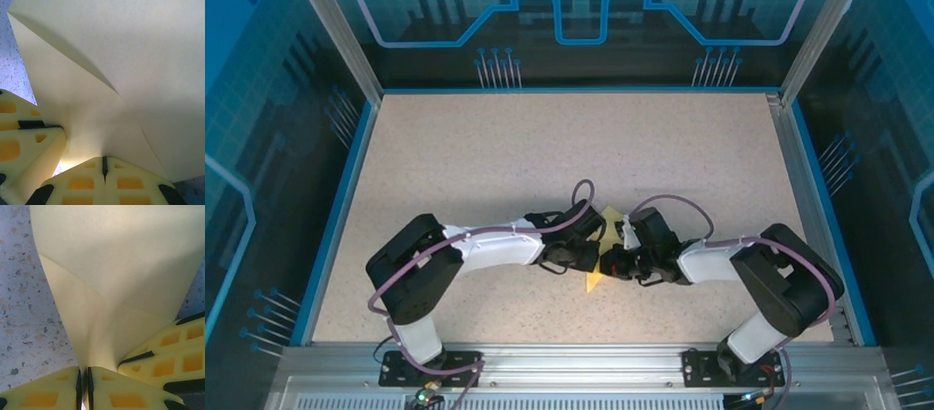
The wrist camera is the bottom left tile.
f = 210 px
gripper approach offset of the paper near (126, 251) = 3.8 centimeters
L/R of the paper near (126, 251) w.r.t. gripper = right
